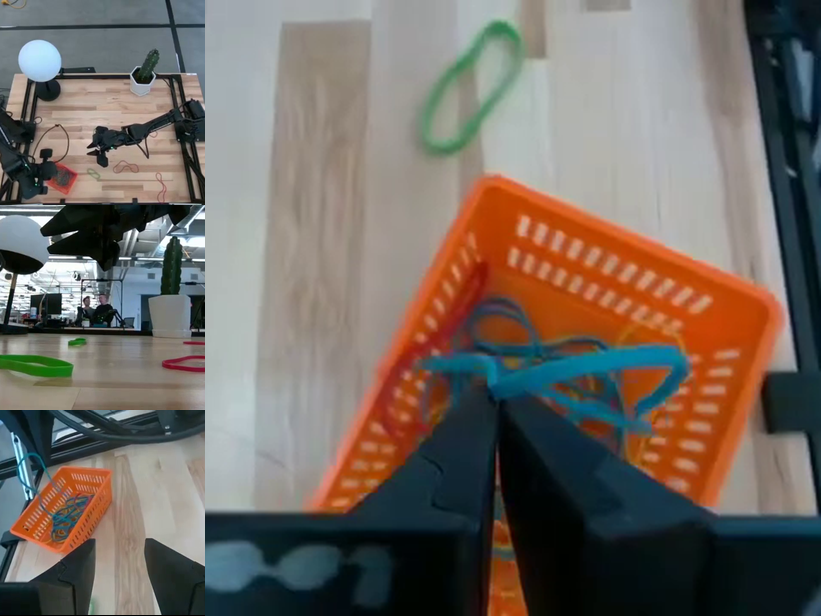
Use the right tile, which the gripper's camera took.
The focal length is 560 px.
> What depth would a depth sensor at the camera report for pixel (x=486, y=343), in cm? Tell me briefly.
Maybe 23.8 centimeters.
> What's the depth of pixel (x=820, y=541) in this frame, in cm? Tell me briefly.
3.9 centimeters.
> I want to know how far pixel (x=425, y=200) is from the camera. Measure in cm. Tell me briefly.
About 25.4 centimeters from the camera.
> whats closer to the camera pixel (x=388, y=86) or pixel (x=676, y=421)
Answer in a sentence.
It's pixel (x=676, y=421).
